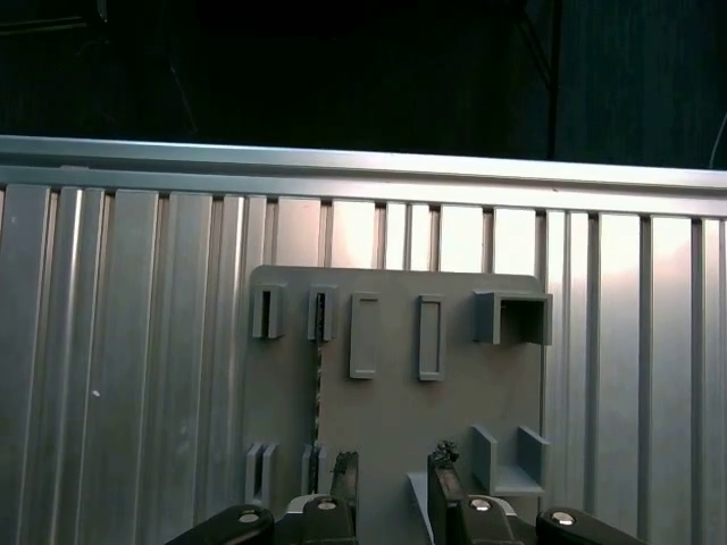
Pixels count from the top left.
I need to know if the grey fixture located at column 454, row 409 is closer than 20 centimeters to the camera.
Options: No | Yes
No
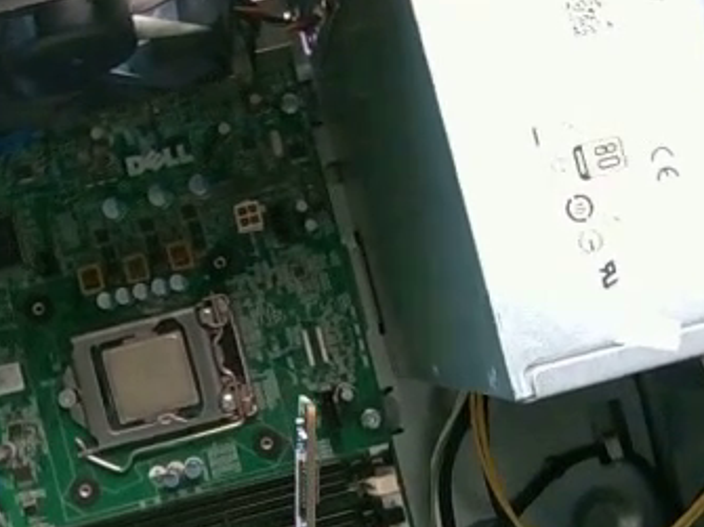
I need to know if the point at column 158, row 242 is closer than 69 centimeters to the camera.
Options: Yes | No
Yes
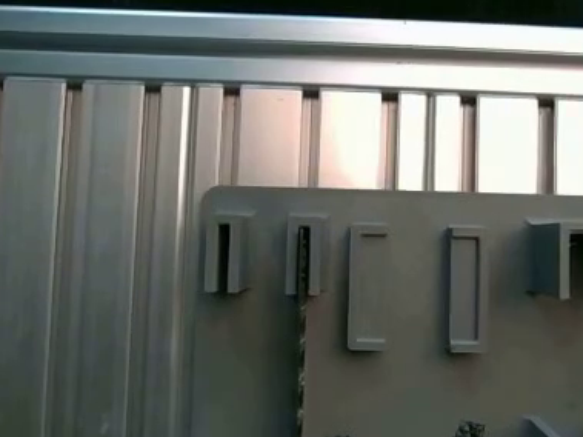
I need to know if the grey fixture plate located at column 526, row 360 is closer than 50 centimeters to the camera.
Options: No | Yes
Yes
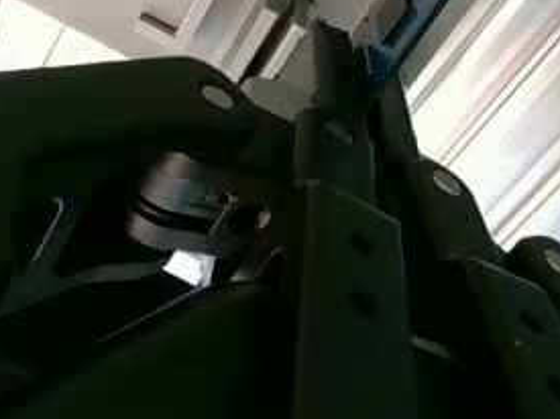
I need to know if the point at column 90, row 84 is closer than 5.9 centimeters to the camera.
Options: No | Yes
No
